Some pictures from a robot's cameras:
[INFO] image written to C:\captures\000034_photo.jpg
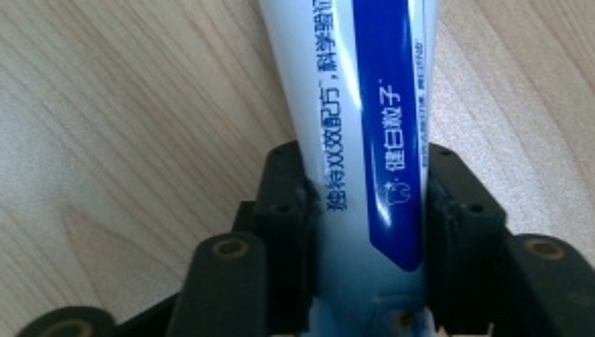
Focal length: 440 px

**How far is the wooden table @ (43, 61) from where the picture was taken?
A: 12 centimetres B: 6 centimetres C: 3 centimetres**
A

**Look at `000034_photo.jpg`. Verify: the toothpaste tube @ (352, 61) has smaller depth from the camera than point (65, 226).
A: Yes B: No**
A

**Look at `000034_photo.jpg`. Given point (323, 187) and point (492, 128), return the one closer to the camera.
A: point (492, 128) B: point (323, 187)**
B

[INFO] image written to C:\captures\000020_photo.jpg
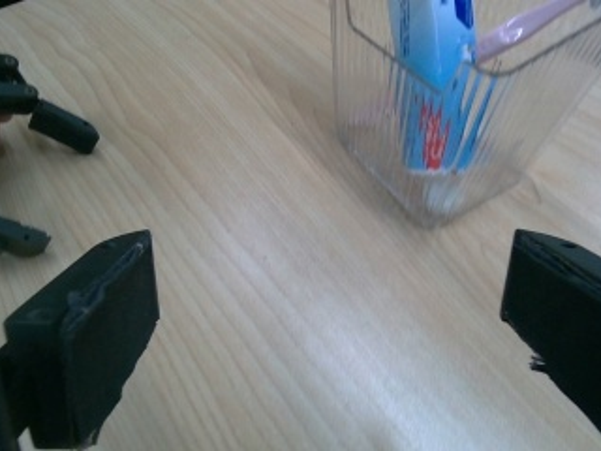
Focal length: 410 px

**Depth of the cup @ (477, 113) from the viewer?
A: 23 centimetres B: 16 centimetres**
B

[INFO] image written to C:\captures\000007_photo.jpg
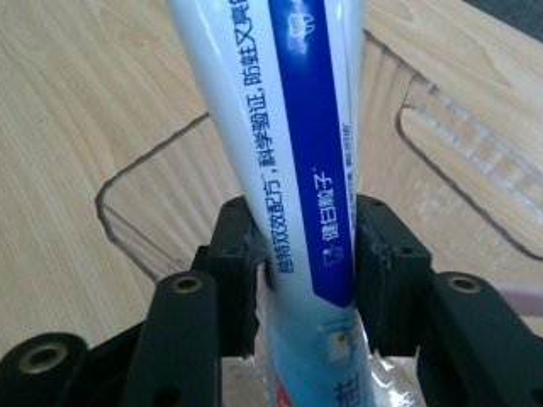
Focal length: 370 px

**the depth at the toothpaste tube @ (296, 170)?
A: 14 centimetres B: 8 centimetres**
B

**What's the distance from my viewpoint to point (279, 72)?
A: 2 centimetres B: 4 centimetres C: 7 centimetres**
C

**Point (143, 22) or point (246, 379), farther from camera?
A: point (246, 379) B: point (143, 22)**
B

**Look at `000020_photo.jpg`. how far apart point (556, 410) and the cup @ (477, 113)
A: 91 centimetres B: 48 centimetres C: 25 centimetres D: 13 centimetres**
D

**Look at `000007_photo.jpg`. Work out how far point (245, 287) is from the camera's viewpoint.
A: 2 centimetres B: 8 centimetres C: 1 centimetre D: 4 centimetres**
B

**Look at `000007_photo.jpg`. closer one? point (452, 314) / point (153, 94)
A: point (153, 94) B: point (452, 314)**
B

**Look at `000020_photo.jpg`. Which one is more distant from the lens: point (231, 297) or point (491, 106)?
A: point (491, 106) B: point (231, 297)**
B

